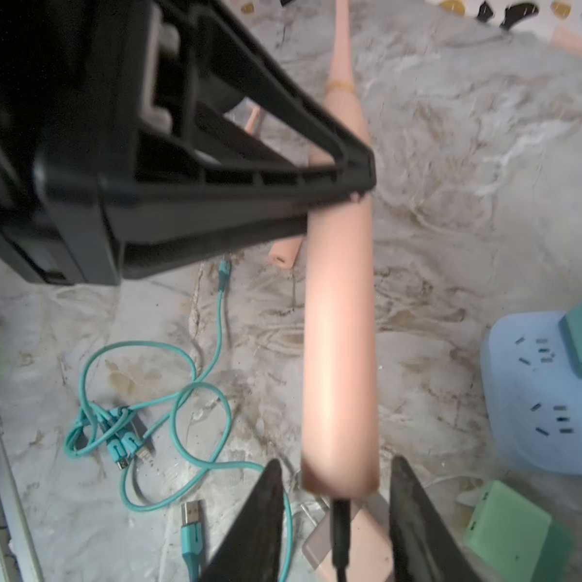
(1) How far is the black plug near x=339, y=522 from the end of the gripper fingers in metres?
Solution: 0.015
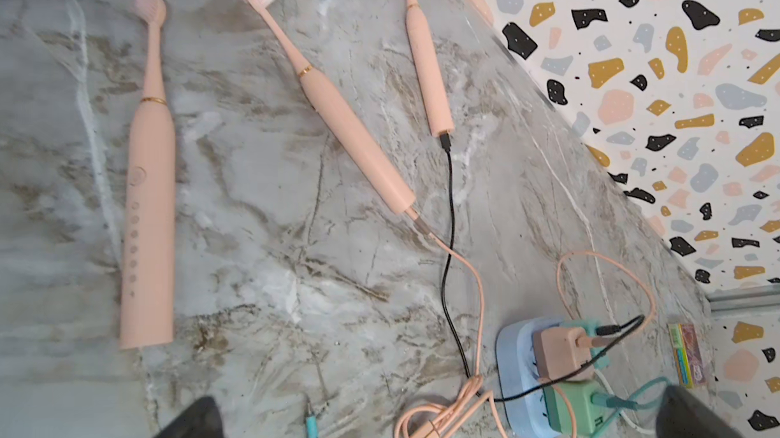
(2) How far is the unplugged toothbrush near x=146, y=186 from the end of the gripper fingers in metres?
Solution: 0.225
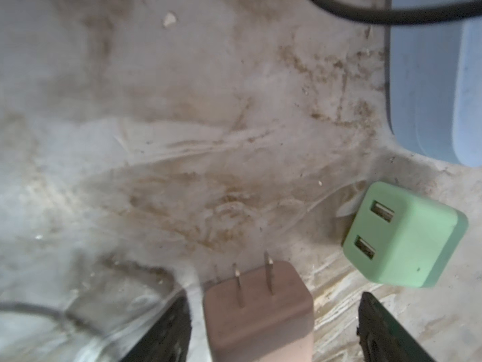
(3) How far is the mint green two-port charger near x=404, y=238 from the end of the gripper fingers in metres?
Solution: 0.062
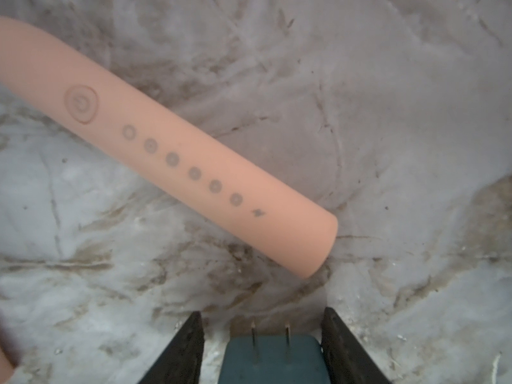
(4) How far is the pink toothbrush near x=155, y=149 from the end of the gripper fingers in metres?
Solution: 0.078
